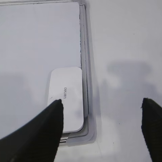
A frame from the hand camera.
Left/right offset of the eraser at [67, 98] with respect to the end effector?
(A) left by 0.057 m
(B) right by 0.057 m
(A)
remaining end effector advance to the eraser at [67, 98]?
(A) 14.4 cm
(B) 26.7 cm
(A)
